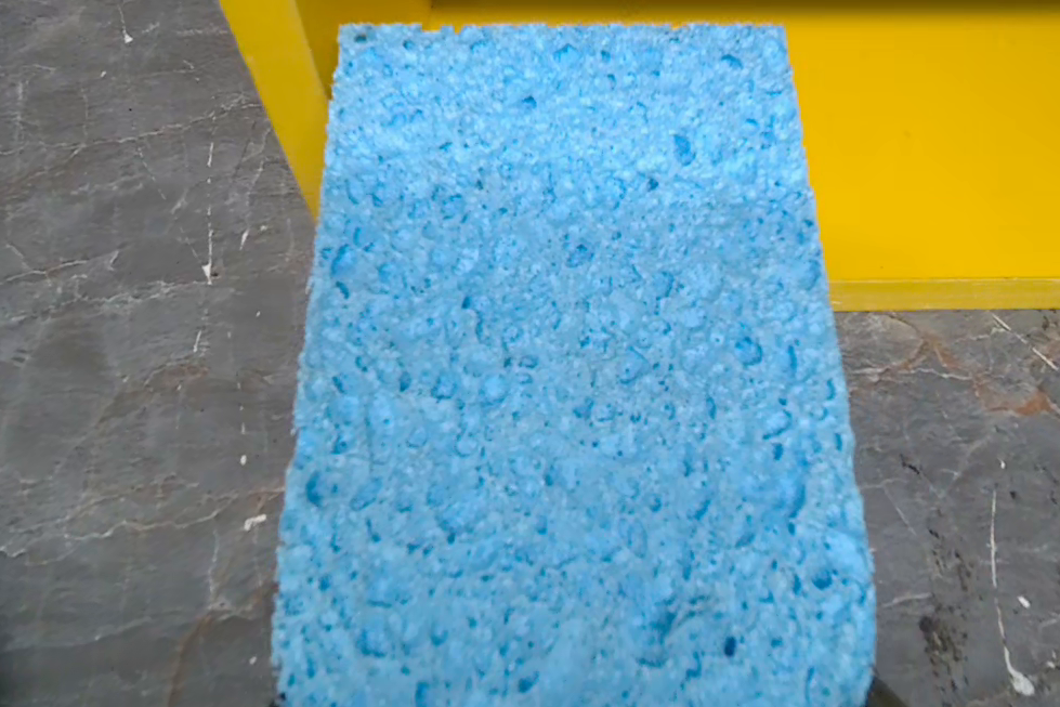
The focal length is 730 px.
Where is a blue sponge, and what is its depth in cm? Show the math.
Pixel: (572, 628)
Opposite edges: (285, 508), (852, 477)
Apparent size = sqrt((852 - 285)^2 + (508 - 477)^2) = 568 px
True size ≈ 6.9 cm
Distance from the camera = focal length * true size / apparent size = 730 * 6.9 / 568 = 8.9 cm
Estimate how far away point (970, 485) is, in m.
0.16
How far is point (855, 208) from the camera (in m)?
0.19
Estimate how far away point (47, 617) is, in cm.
14.7
